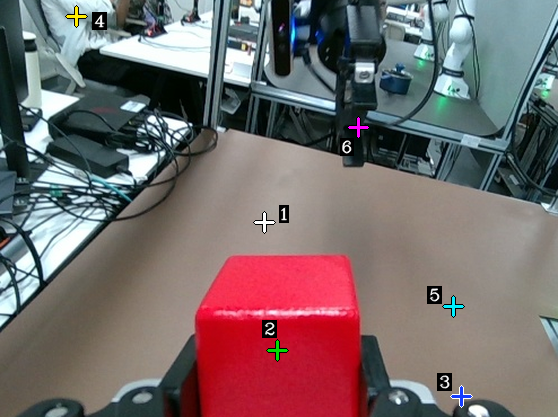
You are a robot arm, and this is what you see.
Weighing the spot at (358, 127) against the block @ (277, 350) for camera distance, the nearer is the block @ (277, 350).
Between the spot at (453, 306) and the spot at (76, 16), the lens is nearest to the spot at (453, 306).
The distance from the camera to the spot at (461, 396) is 71.1 cm.
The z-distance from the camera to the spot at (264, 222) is 106.8 cm.
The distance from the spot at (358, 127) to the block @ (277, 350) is 47.7 cm.
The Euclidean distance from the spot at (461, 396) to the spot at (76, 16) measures 295.7 cm.
